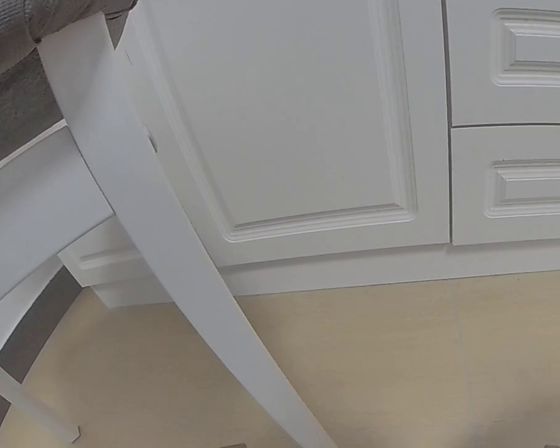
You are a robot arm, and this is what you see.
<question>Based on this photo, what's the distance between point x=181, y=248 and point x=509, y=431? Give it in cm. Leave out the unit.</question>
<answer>37.8</answer>
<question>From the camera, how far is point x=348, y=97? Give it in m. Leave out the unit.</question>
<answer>0.371</answer>
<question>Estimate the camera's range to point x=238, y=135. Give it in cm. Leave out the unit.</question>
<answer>43.9</answer>
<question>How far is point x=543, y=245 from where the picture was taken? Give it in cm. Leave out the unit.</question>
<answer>38.3</answer>
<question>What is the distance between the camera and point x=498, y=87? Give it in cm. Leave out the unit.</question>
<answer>30.3</answer>
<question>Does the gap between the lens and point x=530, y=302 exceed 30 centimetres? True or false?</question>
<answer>True.</answer>
